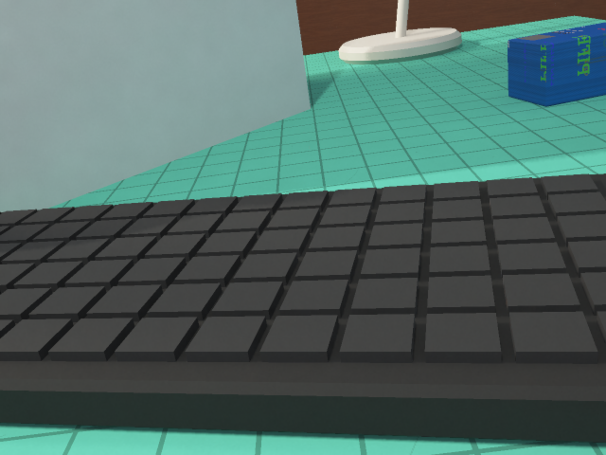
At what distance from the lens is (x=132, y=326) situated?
17.0 centimetres

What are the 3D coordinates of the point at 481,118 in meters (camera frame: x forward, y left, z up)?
(0.383, -0.109, 0.066)

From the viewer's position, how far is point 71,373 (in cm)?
15.5

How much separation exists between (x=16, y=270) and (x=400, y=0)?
1.856 ft

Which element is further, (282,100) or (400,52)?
(400,52)

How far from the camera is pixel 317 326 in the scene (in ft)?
0.501

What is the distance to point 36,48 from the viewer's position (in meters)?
0.320

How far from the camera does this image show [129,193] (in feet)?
1.117

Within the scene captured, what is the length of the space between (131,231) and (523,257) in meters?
0.140

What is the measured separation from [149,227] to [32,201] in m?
0.127

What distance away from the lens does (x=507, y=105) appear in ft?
1.328

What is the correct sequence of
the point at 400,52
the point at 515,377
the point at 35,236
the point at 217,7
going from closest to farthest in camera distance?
the point at 515,377 → the point at 35,236 → the point at 217,7 → the point at 400,52

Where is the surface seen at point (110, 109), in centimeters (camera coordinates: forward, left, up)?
(35.6, 11.0, 6.7)

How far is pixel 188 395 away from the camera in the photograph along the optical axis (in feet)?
0.471

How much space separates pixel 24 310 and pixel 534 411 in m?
0.142

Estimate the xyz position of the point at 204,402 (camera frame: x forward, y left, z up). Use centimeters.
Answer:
(14.3, 2.3, -4.0)

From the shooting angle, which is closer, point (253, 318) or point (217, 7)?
point (253, 318)

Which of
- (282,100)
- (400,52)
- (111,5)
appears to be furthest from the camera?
(400,52)

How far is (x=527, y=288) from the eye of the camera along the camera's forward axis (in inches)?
6.12

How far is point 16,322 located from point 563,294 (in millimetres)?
152

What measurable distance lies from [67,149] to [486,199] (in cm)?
22.9

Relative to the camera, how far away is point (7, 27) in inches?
12.11

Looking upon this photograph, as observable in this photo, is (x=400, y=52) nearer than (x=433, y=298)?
No
